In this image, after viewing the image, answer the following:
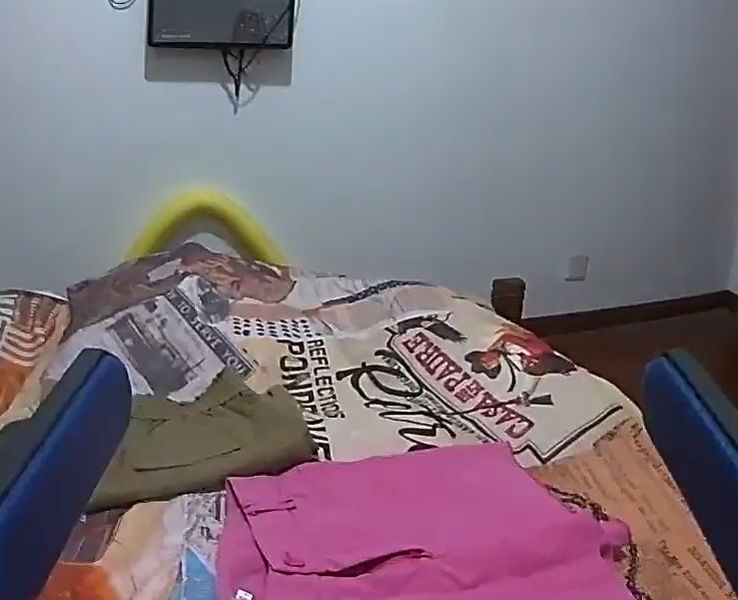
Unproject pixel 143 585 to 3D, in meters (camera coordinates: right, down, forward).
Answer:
(-0.185, 0.246, 0.455)

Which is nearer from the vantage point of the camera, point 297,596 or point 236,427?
point 297,596

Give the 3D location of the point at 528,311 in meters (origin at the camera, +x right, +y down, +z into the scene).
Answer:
(0.564, 0.049, 2.161)

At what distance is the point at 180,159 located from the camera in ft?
5.437

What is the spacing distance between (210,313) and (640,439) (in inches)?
24.97

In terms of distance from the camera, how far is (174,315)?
0.920 m

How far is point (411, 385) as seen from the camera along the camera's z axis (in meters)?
0.853

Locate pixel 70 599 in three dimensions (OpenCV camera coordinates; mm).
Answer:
(-252, 270, 444)

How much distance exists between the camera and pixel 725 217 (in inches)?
88.59

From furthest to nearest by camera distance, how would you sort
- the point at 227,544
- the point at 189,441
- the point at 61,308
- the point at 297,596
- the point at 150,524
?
the point at 61,308
the point at 189,441
the point at 150,524
the point at 227,544
the point at 297,596

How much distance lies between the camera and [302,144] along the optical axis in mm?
1721

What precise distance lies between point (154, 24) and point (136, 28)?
93mm

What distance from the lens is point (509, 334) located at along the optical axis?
904mm

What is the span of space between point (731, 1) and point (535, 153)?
1066 millimetres

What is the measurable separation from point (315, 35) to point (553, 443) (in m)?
1.325

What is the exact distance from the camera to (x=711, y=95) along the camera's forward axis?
6.569ft

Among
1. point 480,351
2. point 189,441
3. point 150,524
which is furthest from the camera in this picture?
point 480,351

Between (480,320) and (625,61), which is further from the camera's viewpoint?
(625,61)

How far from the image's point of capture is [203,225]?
172.7 centimetres

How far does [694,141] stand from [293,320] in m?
1.840

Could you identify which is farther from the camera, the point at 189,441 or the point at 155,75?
the point at 155,75

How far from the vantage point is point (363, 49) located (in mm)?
1649

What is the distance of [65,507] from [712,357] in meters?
2.340
